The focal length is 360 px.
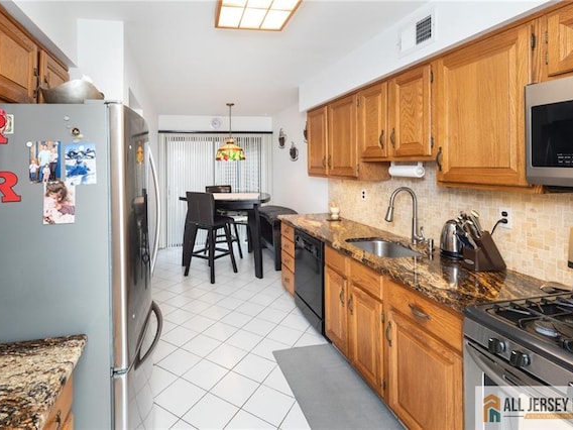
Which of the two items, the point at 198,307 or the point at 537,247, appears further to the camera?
the point at 198,307

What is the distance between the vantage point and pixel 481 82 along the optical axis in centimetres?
175

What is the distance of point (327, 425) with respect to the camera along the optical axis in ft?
6.54

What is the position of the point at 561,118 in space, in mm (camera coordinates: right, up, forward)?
(1038, 364, 1358)

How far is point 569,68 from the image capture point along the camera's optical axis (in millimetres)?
1352

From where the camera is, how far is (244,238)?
7340 mm

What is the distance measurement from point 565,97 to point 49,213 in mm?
1977

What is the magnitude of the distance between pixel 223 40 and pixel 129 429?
2.65 metres

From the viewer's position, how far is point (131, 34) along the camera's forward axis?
2628mm

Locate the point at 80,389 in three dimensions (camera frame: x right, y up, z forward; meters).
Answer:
(-0.81, -0.68, 1.37)

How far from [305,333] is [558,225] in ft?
6.88

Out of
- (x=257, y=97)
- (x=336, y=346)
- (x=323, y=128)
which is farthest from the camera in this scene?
(x=257, y=97)

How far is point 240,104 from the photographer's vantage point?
5.69m

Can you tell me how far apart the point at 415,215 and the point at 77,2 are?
2.61m

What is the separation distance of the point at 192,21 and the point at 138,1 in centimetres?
39

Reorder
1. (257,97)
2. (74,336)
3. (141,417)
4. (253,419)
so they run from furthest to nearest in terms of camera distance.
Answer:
1. (257,97)
2. (253,419)
3. (141,417)
4. (74,336)

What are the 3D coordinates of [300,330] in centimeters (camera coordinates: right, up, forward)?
(12, -104, 321)

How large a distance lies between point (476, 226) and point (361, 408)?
1.26 meters

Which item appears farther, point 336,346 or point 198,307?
point 198,307

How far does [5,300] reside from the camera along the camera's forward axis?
4.29ft

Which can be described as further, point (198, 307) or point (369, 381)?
point (198, 307)

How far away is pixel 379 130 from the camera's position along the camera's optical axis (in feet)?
8.70

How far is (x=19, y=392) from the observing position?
39.0 inches
